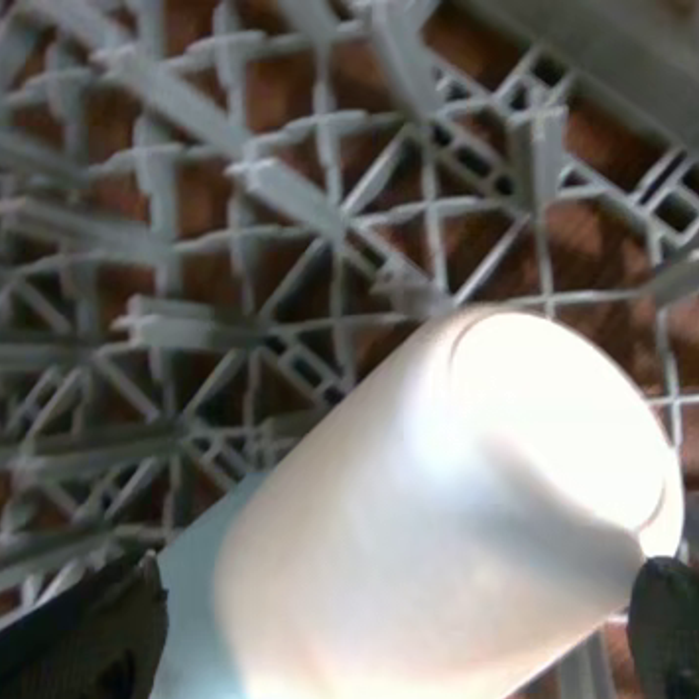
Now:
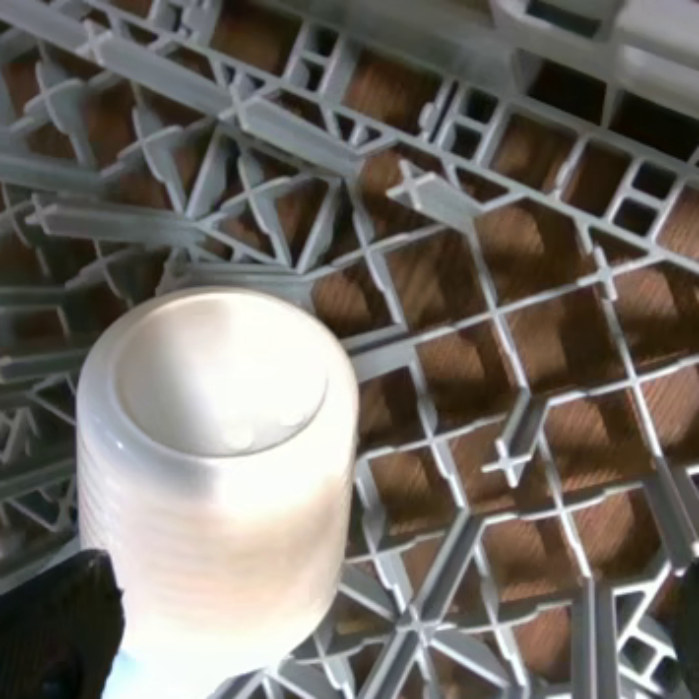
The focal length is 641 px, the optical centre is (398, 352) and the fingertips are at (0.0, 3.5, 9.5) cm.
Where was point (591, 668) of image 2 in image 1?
out of view
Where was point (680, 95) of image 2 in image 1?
out of view
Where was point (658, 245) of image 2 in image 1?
out of view
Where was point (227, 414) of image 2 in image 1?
[558, 474]
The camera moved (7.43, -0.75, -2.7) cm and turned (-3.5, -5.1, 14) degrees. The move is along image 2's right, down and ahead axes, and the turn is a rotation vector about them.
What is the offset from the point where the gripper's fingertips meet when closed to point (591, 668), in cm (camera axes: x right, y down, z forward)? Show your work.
Same point in image 1: out of view, so can't triangulate
Estimated depth ≈ 21.5 cm
Right of the camera ≈ 6.6 cm
Down from the camera ≈ 10.7 cm
Offset = (right, down, depth) - fingertips = (6.6, 10.7, 21.5) - (0.0, 3.5, 9.5) = (6.6, 7.2, 12.0) cm
Would the fingertips close on that exact spot? no
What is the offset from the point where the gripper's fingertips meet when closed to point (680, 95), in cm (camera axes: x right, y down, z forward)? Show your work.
Same point in image 1: out of view, so can't triangulate
Estimated depth ≈ 16.9 cm
Right of the camera = (x - centre x) × depth / focal length = (680 - 398) × 16.9 / 641 = 7.4 cm
Down from the camera = (y - centre y) × depth / focal length = (95 - 352) × 16.9 / 641 = -6.8 cm
Offset = (right, down, depth) - fingertips = (7.4, -6.8, 16.9) - (0.0, 3.5, 9.5) = (7.4, -10.3, 7.4) cm
Would the fingertips close on that exact spot? no
